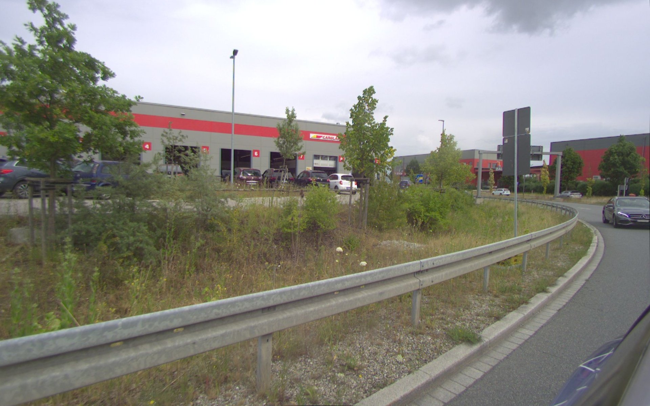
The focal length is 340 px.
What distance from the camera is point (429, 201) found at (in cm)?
1778

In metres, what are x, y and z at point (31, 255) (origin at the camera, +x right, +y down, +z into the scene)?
(-5.39, 1.02, 6.28)

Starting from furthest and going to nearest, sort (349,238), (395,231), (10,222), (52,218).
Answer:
1. (395,231)
2. (349,238)
3. (10,222)
4. (52,218)

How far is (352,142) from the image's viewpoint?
486 inches

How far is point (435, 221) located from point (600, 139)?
74845 mm

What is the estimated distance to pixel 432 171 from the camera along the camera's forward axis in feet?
67.2

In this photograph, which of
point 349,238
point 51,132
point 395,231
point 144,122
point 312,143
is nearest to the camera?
point 51,132

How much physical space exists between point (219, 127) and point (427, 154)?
817 inches

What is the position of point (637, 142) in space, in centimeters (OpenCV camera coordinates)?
(6084, -1037, 6448)

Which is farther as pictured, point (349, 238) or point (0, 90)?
point (349, 238)

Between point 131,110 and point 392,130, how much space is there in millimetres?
8397

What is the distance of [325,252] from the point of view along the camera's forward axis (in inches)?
432

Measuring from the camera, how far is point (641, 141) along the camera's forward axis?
2521 inches

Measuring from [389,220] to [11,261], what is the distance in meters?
11.4

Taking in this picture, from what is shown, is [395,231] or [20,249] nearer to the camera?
[20,249]

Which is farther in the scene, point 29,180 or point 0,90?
point 29,180

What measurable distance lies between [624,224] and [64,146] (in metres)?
21.8

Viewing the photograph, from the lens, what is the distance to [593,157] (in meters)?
71.2

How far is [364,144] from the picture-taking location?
40.9 feet

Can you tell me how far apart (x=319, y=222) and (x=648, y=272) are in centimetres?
789

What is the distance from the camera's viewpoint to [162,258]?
864 cm

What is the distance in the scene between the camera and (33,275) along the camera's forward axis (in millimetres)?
6819

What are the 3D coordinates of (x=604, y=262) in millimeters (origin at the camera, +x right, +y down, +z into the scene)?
(6576, 1400, 7776)
